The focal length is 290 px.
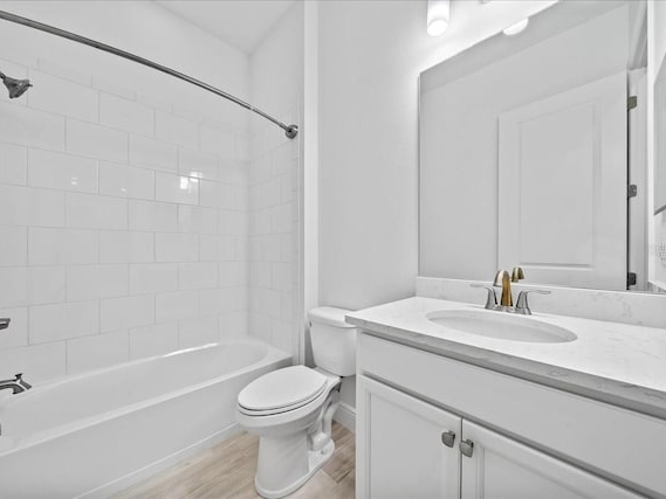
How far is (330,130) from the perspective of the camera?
1858 millimetres

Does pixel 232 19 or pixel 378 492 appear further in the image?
pixel 232 19

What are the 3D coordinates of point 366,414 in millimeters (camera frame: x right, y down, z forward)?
(116, 561, 983)

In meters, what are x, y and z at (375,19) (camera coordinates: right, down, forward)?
(0.23, -1.26, 1.58)

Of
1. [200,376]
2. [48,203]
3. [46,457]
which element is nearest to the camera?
[46,457]

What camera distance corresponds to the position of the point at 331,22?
72.2 inches

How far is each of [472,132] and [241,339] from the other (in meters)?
2.03

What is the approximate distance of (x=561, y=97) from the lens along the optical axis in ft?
3.27

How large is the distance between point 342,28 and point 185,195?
1.50 m

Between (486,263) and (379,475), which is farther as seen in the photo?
(486,263)

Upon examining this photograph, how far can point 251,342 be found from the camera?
85.0 inches

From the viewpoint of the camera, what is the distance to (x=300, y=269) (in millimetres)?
1883

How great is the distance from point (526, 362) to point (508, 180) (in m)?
0.78

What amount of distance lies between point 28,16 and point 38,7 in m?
0.08

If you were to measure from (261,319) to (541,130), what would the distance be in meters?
2.03

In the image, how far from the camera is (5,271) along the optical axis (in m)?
1.46

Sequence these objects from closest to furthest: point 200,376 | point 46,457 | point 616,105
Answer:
point 616,105 < point 46,457 < point 200,376

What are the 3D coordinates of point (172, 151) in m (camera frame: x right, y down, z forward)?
(-1.11, -0.68, 2.00)

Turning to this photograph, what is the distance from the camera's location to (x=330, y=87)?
1.85 m

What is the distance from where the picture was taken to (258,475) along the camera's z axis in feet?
4.23

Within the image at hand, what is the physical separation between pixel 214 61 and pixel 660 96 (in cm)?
252

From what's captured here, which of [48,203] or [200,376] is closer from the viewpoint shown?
[48,203]

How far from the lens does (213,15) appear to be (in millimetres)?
2010
